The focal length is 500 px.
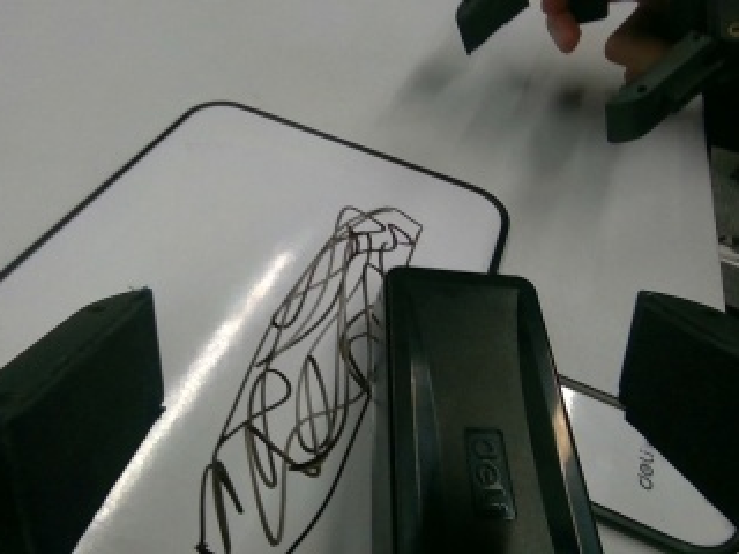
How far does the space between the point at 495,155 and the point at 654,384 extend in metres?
0.189

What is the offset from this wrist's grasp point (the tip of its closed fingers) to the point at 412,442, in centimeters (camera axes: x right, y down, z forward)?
(0.5, 3.3, 0.8)

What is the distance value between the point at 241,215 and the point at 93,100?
0.373ft

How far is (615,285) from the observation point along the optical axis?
0.210 metres

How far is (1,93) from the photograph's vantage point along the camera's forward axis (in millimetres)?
235

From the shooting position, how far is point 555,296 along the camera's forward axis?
0.202 meters

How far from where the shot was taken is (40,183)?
0.660 feet

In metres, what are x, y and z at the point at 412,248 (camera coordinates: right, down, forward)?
(0.017, -0.012, 0.203)

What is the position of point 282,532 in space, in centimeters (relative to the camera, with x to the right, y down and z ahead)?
(-2.3, 6.8, 13.2)

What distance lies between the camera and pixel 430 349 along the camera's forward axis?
0.138 metres

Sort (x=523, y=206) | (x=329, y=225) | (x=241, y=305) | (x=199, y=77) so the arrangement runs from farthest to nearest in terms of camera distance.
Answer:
(x=199, y=77)
(x=523, y=206)
(x=329, y=225)
(x=241, y=305)

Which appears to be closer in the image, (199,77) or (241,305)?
(241,305)

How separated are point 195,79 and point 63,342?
0.762ft

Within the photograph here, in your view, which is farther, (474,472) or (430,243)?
(430,243)

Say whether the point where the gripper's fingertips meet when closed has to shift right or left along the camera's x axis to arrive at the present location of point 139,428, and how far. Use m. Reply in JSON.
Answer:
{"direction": "left", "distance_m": 0.044}

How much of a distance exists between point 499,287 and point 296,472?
8.1cm

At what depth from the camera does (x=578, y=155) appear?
0.267m

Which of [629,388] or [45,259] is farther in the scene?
[45,259]

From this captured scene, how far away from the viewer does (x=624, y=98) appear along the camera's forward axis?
0.184 m

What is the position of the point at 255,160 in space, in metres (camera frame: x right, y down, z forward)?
(-0.052, -0.053, 0.223)

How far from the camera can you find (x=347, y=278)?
0.188m

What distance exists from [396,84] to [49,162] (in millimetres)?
183

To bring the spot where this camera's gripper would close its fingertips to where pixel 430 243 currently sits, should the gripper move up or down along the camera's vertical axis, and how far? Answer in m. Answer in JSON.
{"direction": "up", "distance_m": 0.020}

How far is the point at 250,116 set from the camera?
0.244m

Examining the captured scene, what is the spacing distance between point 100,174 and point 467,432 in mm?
183

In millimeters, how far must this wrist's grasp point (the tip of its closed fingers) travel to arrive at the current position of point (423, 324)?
32

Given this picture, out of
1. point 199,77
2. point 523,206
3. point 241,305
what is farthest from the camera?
point 199,77
